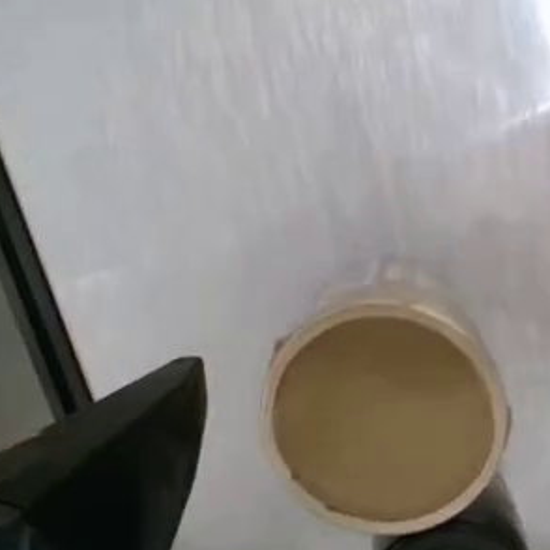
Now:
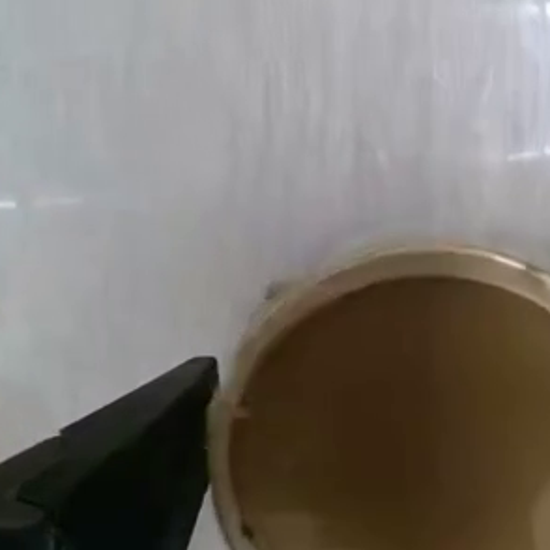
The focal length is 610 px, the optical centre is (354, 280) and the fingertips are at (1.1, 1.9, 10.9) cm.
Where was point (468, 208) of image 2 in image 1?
[455, 200]
